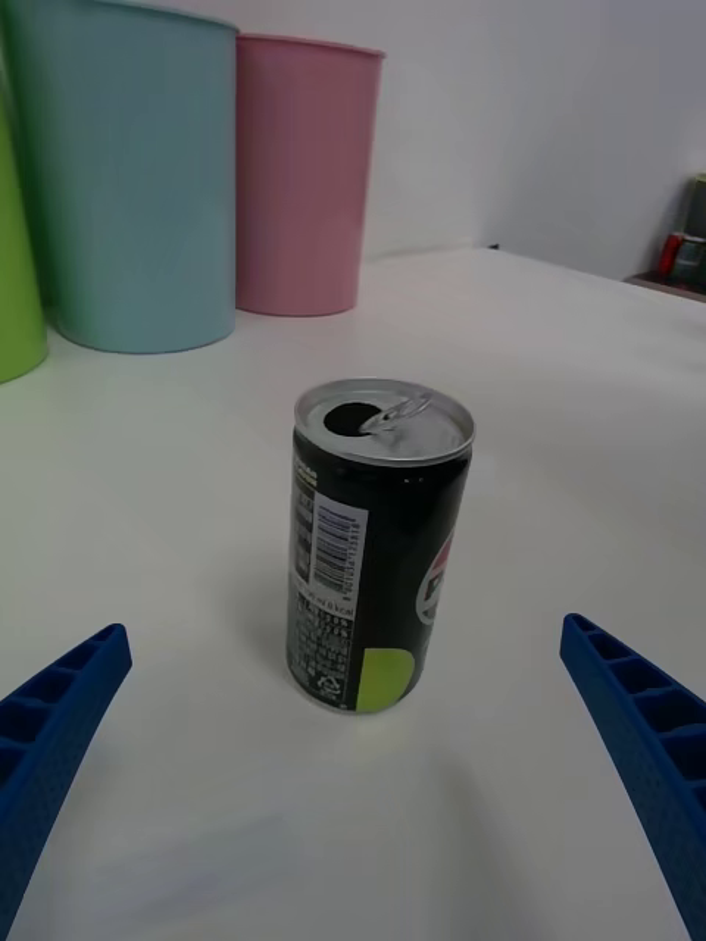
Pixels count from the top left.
Edge to edge, the small short aluminium drink can spans 4.8 cm.
Tip to tip, the small short aluminium drink can measures about 11.3 cm.
